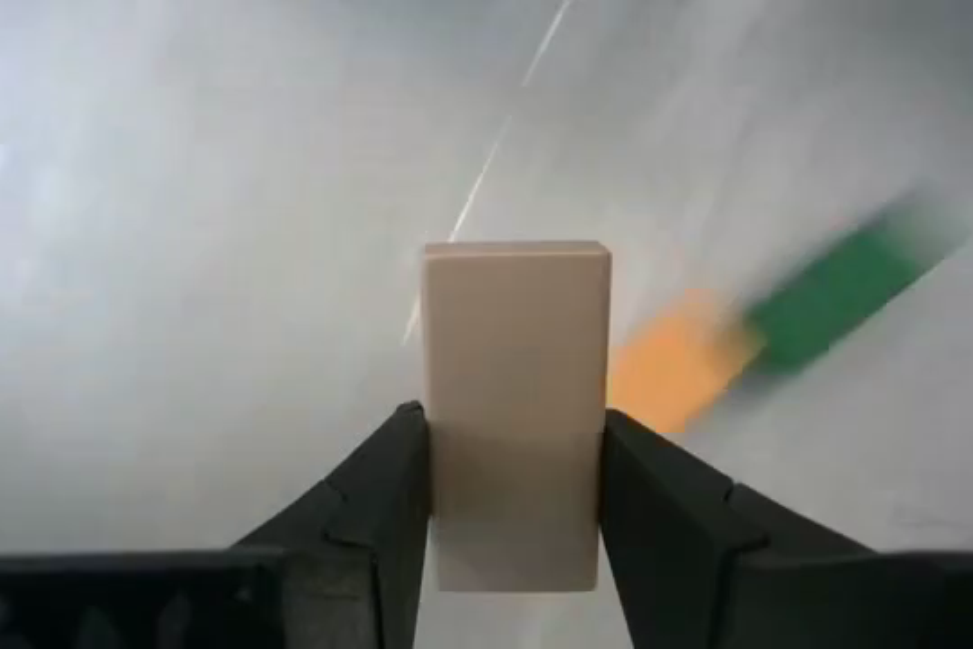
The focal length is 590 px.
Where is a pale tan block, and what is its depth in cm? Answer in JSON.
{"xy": [516, 296], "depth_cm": 9.3}
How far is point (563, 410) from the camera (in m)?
0.09
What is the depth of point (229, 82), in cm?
23.4
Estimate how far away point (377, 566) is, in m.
0.06
